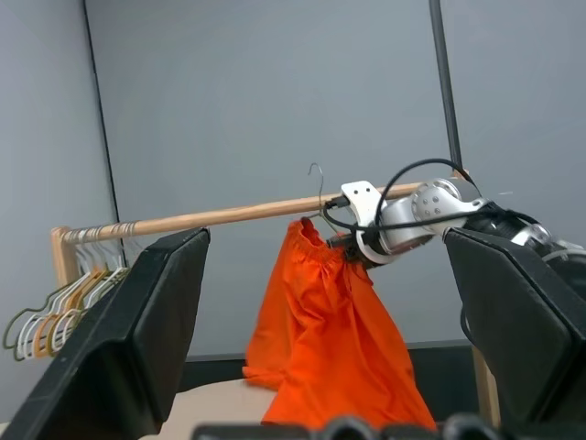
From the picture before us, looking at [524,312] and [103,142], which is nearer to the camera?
[524,312]

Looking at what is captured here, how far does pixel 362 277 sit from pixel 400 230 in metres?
0.117

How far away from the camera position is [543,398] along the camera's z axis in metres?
0.067

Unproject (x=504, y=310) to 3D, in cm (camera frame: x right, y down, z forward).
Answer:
(4.6, 1.9, 7.7)

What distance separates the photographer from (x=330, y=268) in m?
0.511

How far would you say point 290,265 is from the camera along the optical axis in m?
0.555

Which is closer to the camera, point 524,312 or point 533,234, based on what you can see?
point 524,312

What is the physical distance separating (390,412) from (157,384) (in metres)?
0.463

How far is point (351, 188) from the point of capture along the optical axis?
1.500ft

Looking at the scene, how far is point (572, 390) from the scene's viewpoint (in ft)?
0.204

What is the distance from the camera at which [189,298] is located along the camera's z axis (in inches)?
3.35

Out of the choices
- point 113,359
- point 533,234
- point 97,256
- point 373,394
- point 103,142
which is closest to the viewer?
point 113,359

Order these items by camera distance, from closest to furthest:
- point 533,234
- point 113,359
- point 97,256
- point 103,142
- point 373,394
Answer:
1. point 113,359
2. point 533,234
3. point 373,394
4. point 97,256
5. point 103,142

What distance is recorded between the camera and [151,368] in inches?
2.63

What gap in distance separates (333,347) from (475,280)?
1.490 feet

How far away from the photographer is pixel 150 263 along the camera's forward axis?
75mm

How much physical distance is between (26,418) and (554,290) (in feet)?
0.299

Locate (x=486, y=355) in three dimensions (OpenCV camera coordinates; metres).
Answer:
(0.048, 0.033, 0.087)

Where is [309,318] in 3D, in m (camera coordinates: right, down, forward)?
(0.025, 0.144, 0.528)

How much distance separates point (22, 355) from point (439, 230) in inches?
23.94

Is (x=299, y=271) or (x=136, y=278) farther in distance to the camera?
(x=299, y=271)

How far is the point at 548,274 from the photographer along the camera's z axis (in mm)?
71

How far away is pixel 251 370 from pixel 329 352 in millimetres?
182
